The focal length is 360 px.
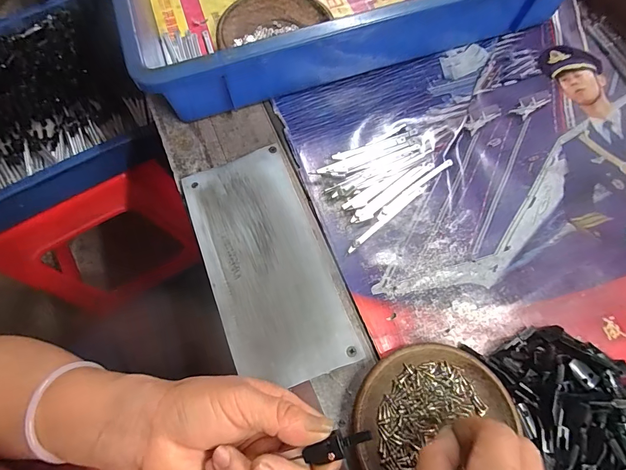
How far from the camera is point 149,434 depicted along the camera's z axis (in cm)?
21.9

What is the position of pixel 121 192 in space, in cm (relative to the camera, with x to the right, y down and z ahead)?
(-28.8, -6.4, 54.4)

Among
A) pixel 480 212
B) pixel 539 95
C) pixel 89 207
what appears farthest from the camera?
pixel 89 207

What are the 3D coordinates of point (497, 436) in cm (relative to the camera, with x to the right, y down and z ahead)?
(10.3, 11.2, 20.1)

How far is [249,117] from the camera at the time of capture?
14.02 inches

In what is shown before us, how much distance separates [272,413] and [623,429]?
9.65 inches

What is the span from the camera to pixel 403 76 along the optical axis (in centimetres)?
37.0

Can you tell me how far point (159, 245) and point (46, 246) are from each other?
46.6cm

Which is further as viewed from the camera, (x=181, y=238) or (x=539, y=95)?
(x=181, y=238)

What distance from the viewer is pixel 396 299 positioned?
298 mm

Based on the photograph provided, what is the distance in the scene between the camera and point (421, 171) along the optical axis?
0.333 metres

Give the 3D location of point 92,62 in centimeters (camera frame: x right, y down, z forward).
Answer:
(-30.8, -24.1, 50.5)

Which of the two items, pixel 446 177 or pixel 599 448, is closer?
pixel 599 448

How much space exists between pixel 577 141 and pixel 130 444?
0.445 meters

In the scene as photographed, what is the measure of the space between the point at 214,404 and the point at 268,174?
0.194 m

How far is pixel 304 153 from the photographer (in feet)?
1.123

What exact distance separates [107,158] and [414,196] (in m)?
0.395

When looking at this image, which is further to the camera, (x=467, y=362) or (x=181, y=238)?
(x=181, y=238)

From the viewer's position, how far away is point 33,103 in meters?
0.499

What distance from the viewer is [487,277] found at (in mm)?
302

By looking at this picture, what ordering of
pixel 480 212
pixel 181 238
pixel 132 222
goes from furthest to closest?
pixel 132 222 → pixel 181 238 → pixel 480 212

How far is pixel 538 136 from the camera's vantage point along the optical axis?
0.349m

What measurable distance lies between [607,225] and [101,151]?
0.552 m
